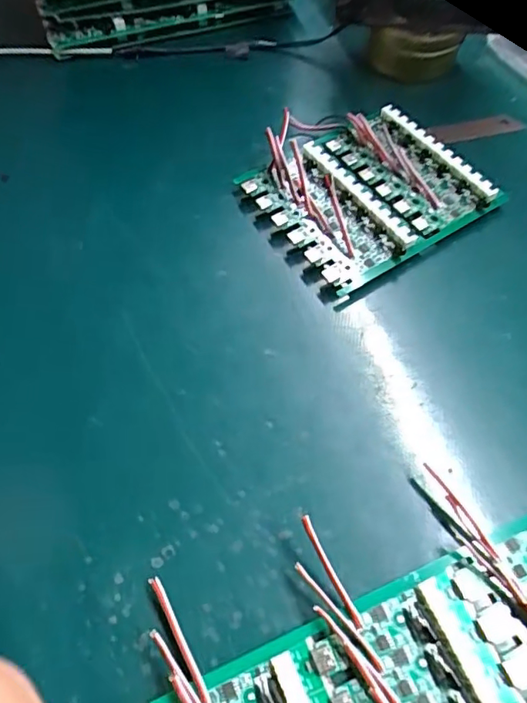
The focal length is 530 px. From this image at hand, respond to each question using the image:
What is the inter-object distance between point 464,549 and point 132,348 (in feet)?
0.60

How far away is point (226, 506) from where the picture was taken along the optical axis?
23.2cm

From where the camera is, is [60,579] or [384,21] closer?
[60,579]

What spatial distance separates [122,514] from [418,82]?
1.099 ft

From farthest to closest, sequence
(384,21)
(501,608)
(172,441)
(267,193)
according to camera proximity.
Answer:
(384,21), (267,193), (172,441), (501,608)

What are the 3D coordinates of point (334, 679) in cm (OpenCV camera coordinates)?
(2.7, 12.3, 19.8)

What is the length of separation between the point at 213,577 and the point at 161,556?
2.3cm

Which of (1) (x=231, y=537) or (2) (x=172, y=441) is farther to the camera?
(2) (x=172, y=441)

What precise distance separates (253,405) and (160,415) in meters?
0.04

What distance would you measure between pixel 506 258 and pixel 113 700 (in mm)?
305

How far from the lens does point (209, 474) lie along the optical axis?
23.9 cm

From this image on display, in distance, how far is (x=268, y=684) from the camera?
196 mm

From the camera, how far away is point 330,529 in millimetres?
226

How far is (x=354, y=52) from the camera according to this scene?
0.37m

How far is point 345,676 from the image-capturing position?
19.8 centimetres

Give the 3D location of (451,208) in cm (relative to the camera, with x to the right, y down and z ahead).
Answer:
(10.7, -8.1, 30.2)

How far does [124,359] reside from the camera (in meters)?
0.27

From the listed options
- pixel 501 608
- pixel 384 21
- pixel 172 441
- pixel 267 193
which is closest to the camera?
pixel 501 608

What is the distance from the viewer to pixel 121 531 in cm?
22.7

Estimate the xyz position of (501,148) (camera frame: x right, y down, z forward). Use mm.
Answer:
(147, -125, 327)

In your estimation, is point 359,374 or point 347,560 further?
point 359,374

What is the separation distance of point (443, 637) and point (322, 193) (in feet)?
0.76

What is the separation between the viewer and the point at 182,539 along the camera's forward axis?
225mm
